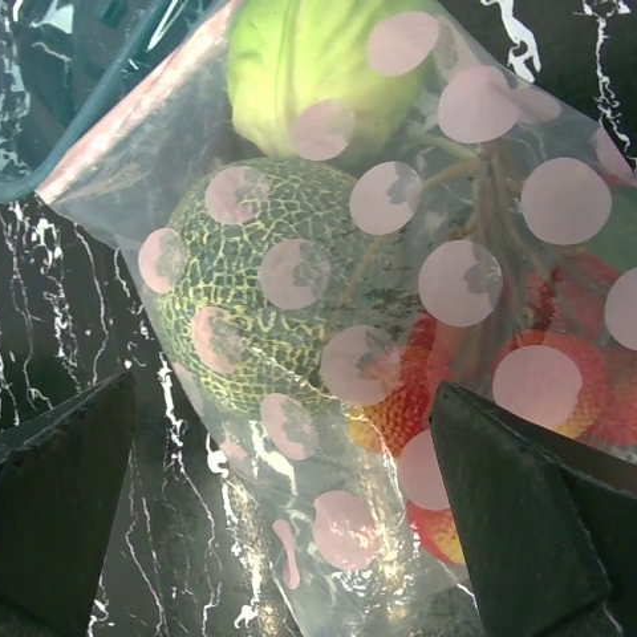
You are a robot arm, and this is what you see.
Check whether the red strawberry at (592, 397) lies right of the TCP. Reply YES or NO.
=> YES
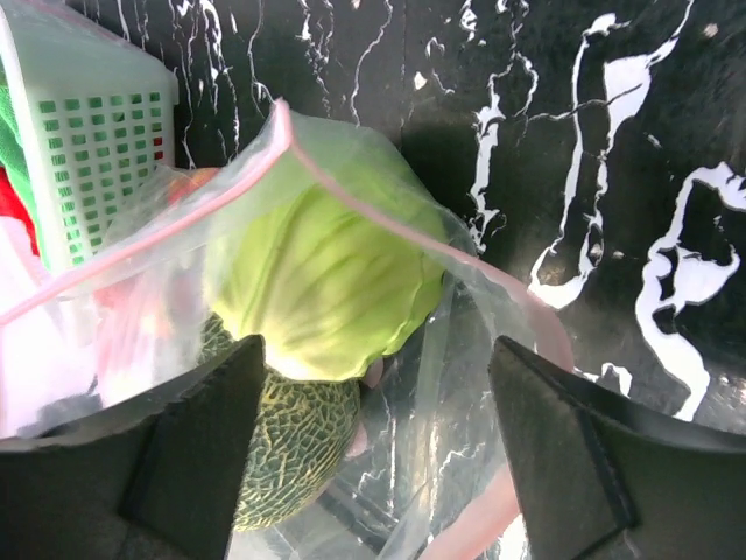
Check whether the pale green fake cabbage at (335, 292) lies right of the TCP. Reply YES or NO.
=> NO
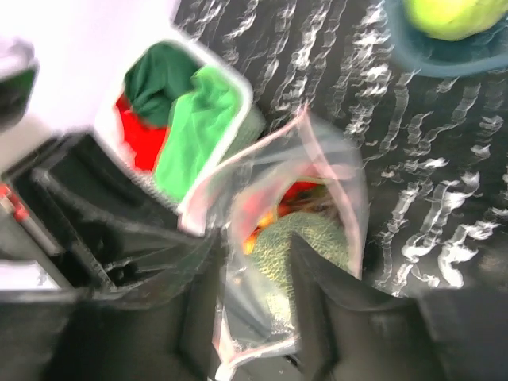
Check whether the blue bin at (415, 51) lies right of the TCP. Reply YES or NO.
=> YES
